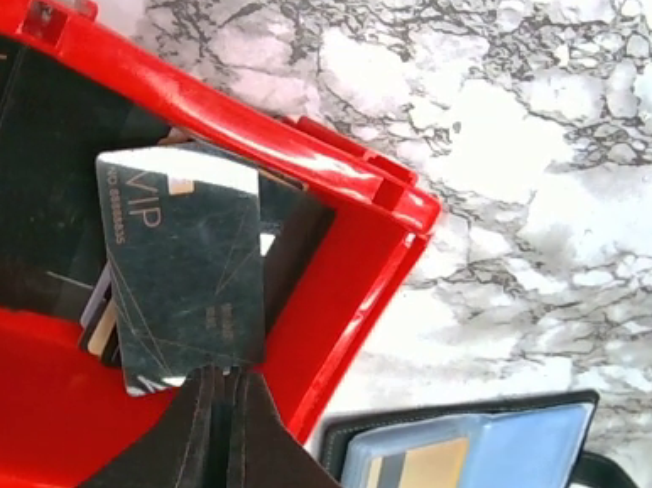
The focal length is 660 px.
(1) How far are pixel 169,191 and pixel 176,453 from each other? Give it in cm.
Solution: 13.7cm.
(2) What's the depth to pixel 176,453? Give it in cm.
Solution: 9.0cm.
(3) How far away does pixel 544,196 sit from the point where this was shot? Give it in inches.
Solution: 11.6in.
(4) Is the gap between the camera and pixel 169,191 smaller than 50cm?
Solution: Yes.
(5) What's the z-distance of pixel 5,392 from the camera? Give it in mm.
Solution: 195mm.
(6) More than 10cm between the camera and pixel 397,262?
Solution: Yes.
